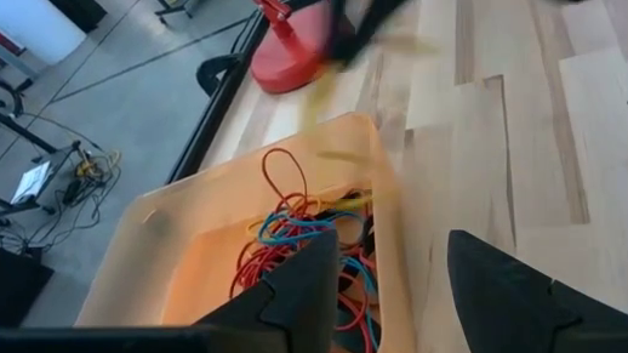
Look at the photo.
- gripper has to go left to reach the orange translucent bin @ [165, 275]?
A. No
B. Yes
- B
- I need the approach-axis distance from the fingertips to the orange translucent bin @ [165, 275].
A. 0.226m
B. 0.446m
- A
